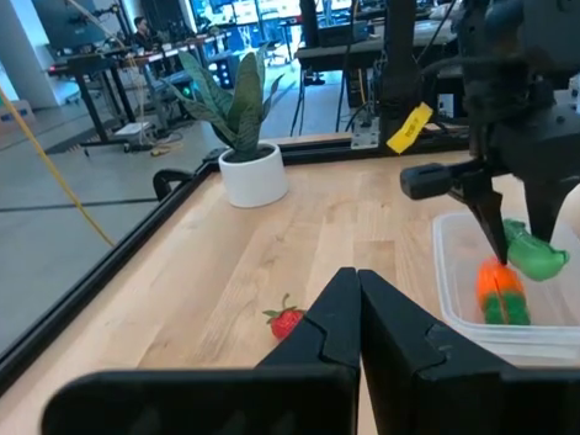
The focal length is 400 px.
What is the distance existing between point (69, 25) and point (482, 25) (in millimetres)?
5014

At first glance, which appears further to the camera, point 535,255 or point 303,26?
point 303,26

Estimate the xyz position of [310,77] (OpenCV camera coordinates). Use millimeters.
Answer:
(69, -450, 1279)

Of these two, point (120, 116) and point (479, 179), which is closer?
point (479, 179)

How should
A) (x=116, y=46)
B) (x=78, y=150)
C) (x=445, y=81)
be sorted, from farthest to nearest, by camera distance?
(x=78, y=150) → (x=116, y=46) → (x=445, y=81)

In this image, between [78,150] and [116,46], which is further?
[78,150]

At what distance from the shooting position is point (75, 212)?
3221 mm

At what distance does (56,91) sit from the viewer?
579.0 centimetres

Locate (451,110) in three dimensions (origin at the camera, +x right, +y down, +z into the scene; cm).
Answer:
(42.9, -28.4, 102.4)

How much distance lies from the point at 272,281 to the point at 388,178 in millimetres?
290

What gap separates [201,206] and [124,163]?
3.85 m

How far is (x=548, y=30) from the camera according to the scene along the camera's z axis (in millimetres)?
207

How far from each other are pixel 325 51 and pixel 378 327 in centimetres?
120.2

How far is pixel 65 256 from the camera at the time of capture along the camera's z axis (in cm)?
259.6

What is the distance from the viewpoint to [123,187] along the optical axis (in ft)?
11.50

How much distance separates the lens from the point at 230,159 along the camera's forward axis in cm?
63.4

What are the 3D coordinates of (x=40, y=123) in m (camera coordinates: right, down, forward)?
(-3.448, -1.296, 5.811)

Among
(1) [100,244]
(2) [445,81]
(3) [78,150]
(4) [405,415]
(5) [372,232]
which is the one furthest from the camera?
(3) [78,150]

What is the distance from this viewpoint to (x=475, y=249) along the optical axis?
403 mm

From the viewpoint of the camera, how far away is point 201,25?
479.2 cm

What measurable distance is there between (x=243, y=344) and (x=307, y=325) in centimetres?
31.8

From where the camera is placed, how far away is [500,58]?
0.874ft

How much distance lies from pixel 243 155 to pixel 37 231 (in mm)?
2978
